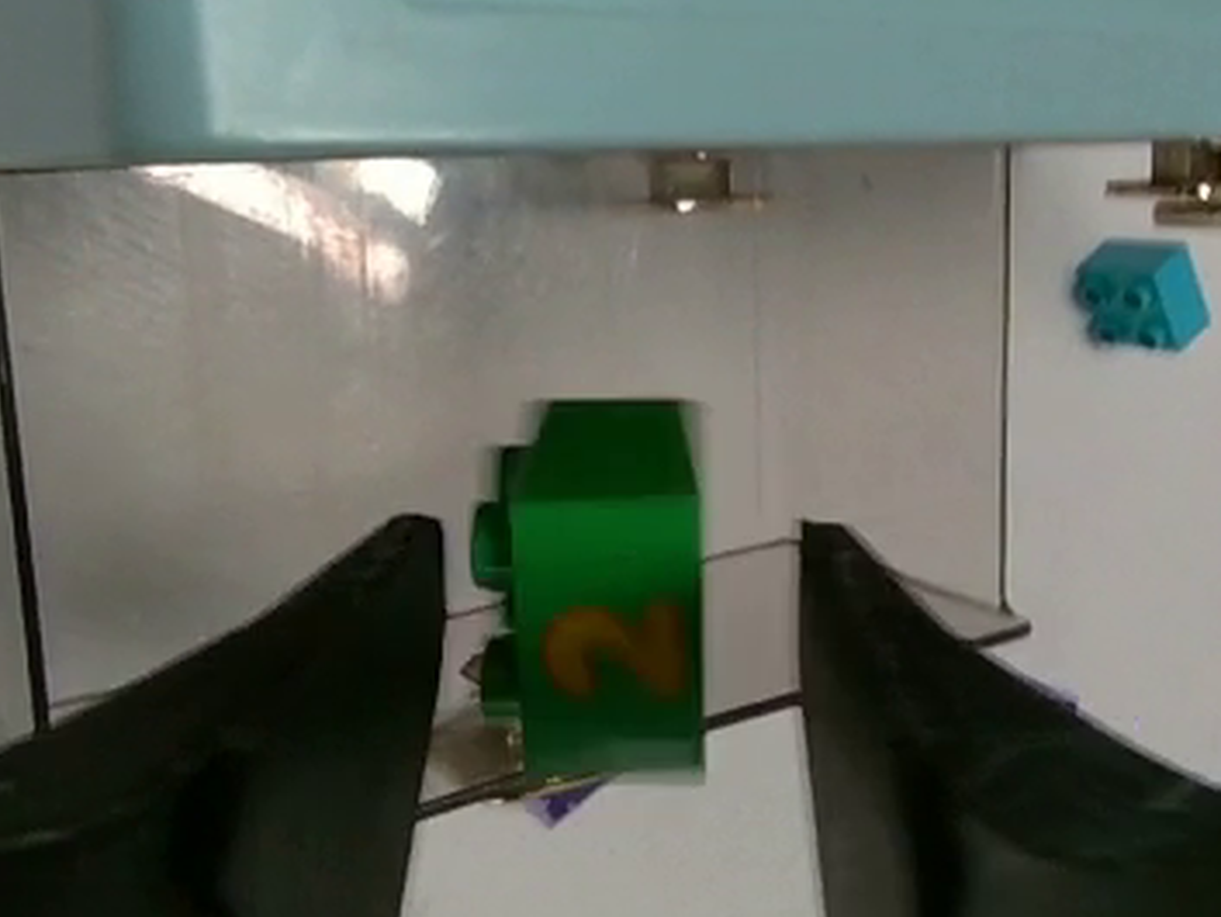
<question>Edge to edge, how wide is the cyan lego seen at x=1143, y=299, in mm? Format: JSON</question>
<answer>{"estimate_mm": 42}</answer>
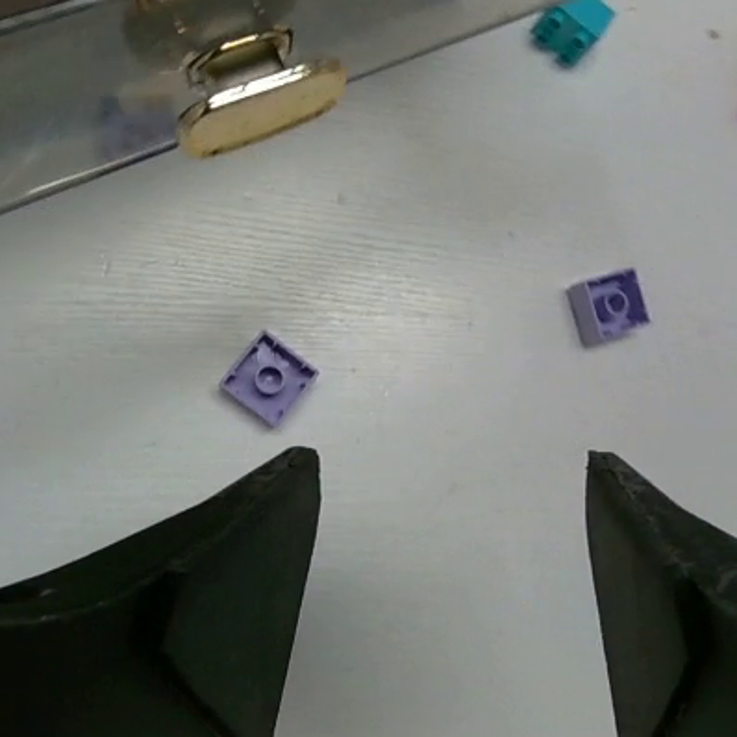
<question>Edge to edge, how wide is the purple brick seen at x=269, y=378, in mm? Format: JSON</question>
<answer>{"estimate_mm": 31}</answer>
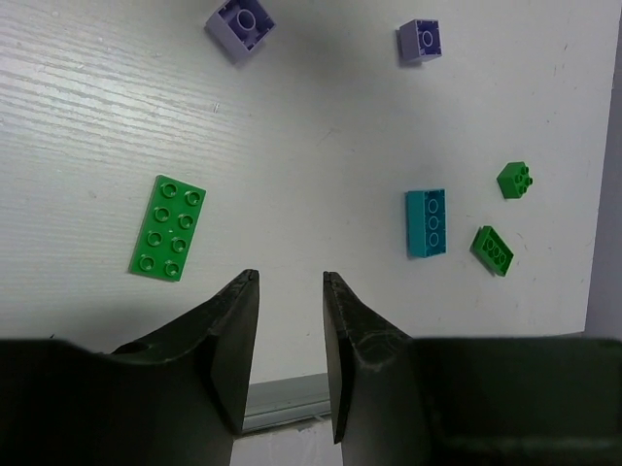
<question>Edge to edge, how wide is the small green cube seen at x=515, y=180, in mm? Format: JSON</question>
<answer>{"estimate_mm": 38}</answer>
